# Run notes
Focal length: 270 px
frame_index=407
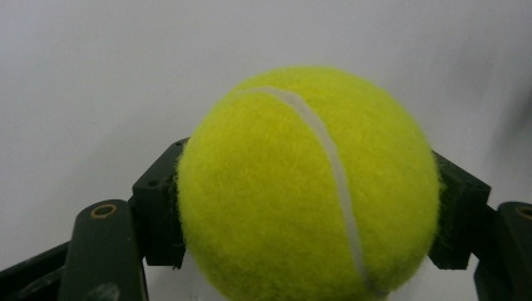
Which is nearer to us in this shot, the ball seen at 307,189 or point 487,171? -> The ball seen at 307,189
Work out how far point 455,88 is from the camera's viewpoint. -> Roughly 0.183 metres
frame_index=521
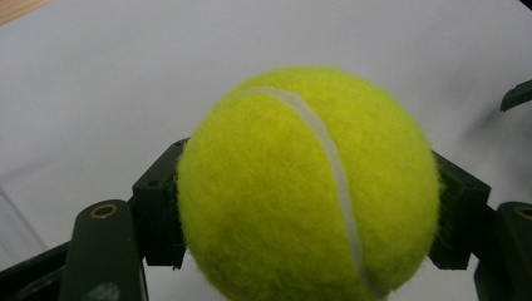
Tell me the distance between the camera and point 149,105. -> Roughly 0.230 metres
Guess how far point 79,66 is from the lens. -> Roughly 0.227 metres
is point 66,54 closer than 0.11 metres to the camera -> Nope
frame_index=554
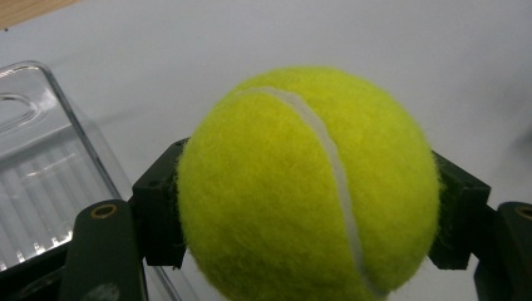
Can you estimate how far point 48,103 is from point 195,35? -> Roughly 0.133 metres
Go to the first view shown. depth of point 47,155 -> Roughly 0.127 metres
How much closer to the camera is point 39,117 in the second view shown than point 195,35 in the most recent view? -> 0.044 metres
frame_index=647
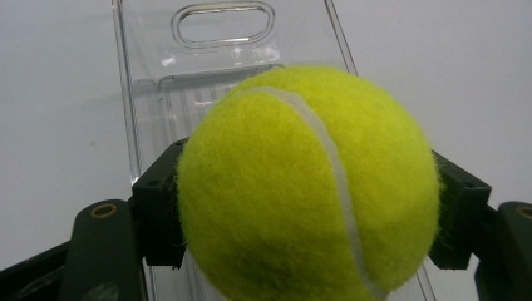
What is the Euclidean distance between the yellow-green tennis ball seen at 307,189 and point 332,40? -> Roughly 0.213 metres
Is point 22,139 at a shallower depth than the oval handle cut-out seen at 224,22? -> Yep
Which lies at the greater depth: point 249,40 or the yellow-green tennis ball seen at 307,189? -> Point 249,40
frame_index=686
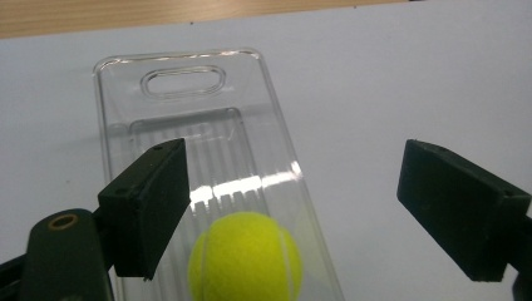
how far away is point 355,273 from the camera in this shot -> Roughly 0.219 metres
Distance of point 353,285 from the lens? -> Roughly 0.215 metres
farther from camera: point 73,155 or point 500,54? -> Point 500,54
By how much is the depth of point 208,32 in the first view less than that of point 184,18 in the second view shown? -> 0.100 metres
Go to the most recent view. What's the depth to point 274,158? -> Roughly 0.242 metres
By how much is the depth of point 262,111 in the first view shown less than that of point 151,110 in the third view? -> 0.184 metres
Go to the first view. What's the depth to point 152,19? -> Roughly 0.156 metres
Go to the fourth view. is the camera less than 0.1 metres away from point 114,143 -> Nope
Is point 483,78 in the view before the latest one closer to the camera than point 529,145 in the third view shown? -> Yep
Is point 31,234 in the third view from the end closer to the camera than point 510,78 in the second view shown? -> Yep
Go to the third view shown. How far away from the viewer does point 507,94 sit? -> Roughly 0.313 metres
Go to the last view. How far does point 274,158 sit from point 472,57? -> Roughly 0.310 metres
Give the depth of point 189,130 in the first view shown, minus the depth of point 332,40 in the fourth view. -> -0.082 metres
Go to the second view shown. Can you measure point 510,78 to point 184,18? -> Roughly 0.384 metres
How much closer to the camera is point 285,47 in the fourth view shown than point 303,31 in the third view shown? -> 0.063 metres
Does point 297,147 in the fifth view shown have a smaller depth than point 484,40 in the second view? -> Yep
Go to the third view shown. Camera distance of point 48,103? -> Roughly 0.210 metres
